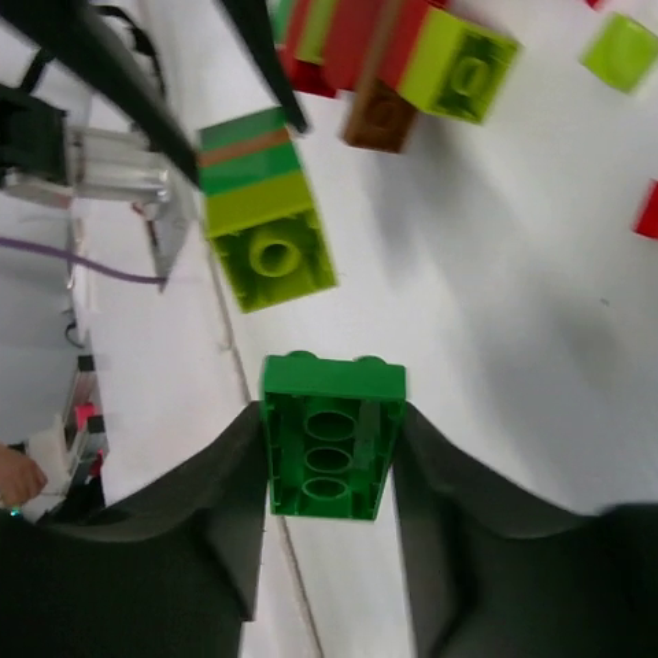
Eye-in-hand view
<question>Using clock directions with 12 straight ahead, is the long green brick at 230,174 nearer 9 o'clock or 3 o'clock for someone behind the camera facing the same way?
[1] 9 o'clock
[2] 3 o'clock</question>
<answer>1</answer>
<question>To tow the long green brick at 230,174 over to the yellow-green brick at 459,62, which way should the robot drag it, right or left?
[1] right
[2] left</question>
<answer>1</answer>
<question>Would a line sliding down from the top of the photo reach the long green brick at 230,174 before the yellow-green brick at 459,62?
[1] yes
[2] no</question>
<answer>2</answer>
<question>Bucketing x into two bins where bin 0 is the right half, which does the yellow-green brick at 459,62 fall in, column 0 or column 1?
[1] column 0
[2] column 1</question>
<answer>1</answer>
